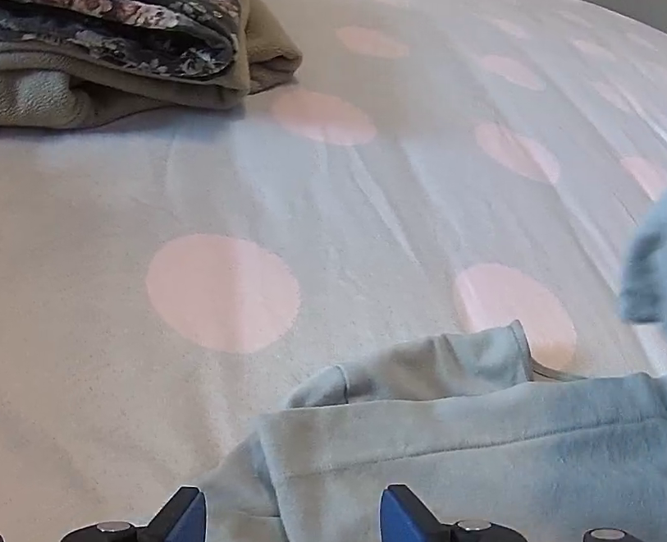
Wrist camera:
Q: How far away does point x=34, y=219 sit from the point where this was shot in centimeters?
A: ~27.2 cm
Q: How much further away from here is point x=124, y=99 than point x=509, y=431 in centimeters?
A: ~10.3 cm
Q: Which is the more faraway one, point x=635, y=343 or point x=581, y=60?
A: point x=581, y=60
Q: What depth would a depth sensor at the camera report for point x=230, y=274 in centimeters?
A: ~27.4 cm
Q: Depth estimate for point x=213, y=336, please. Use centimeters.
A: ~24.7 cm
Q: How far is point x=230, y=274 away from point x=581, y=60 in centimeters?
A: ~58.1 cm
